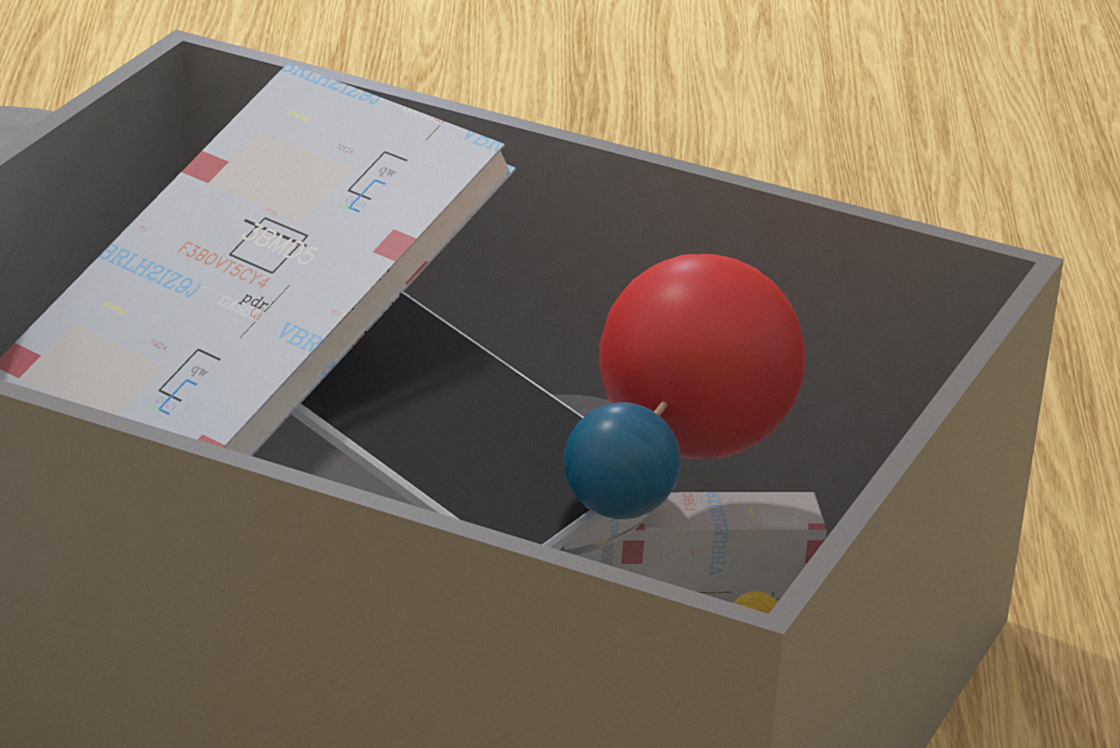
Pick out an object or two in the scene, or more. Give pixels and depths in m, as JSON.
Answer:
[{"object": "phone", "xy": [451, 427], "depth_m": 1.271}, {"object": "book", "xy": [261, 263], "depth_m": 1.303}]

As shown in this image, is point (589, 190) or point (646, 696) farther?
point (589, 190)

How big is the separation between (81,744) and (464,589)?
7.49 inches

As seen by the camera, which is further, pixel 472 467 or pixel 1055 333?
pixel 1055 333

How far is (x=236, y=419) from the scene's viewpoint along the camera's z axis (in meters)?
1.25

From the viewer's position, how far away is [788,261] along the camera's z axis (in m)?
1.36

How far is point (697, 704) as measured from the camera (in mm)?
1103

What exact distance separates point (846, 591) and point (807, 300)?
250 mm

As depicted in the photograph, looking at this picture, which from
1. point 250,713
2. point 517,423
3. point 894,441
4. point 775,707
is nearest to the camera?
point 775,707

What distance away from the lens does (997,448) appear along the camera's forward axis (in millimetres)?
1295

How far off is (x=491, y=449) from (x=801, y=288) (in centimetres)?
17.1

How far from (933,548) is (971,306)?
0.13 metres

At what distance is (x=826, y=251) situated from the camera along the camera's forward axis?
1351mm

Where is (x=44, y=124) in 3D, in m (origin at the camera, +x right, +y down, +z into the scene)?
(-0.208, -0.101, 1.361)

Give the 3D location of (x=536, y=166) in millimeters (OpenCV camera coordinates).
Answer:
(-10, -86, 1392)

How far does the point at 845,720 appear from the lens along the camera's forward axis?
1.18m

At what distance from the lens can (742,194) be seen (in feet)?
4.45

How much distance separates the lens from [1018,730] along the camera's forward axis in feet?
4.37
